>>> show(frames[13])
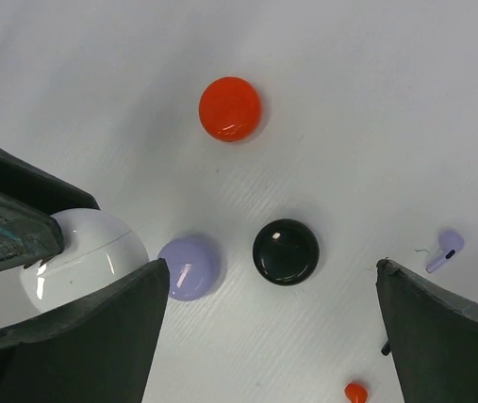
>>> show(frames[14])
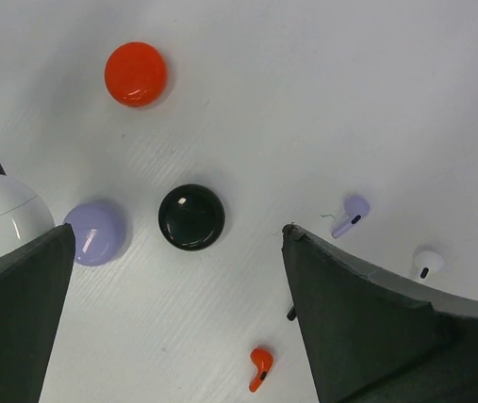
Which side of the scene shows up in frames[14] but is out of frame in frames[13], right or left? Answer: right
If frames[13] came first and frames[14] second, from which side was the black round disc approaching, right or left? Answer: right
